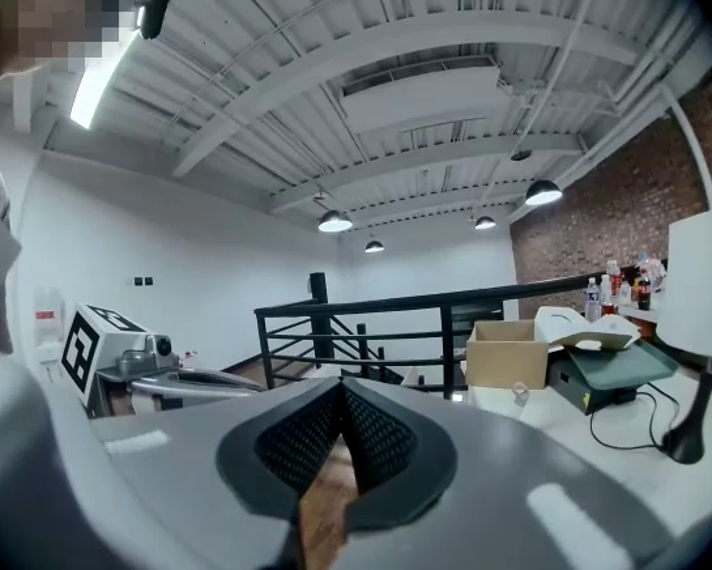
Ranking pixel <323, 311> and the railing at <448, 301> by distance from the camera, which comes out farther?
pixel <323, 311>
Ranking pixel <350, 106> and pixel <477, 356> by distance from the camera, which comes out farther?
pixel <350, 106>
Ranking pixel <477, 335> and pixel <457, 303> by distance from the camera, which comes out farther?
pixel <457, 303>
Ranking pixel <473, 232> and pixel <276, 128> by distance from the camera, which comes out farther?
pixel <473, 232>
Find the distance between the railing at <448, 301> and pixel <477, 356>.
0.63 m
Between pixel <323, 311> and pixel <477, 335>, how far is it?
0.95 m
